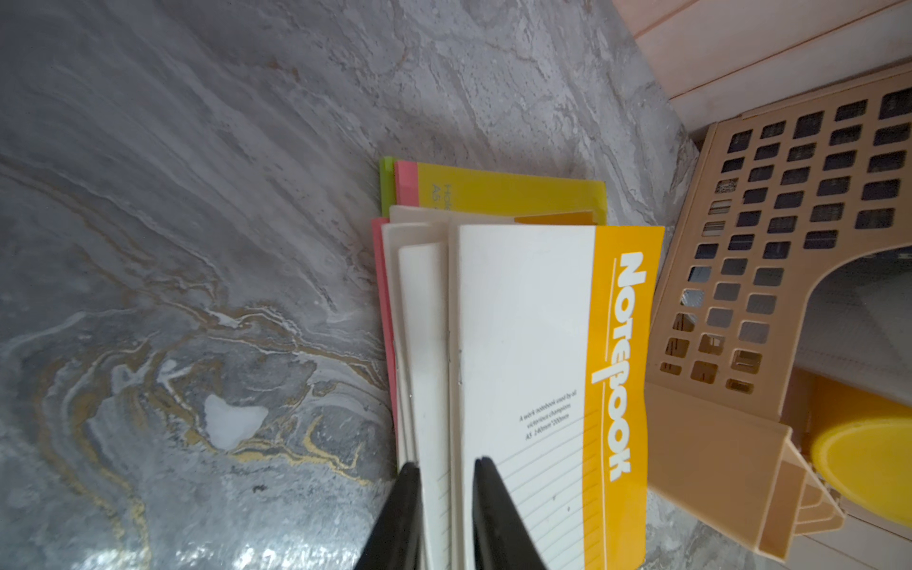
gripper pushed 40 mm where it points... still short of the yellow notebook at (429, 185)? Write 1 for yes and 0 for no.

1

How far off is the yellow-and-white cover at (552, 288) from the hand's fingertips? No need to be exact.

8 cm.

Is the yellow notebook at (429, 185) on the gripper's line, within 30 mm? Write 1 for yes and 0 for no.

0

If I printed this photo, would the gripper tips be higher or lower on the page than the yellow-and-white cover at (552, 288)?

Lower.

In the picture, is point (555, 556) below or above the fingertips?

Below.

